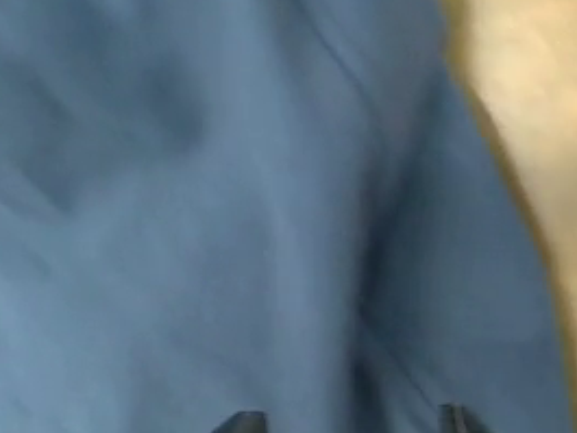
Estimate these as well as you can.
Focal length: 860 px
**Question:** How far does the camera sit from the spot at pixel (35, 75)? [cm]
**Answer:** The camera is 19.2 centimeters from the spot at pixel (35, 75).

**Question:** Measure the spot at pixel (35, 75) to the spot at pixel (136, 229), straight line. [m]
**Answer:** approx 0.039 meters

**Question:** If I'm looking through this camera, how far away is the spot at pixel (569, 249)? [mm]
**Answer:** Estimated at 194 millimeters.

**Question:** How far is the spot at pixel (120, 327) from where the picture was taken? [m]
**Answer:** It's roughly 0.206 meters from the lens.

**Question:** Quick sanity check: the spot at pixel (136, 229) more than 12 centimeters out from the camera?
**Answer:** Yes

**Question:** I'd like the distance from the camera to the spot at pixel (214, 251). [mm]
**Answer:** Maybe 196 millimeters.

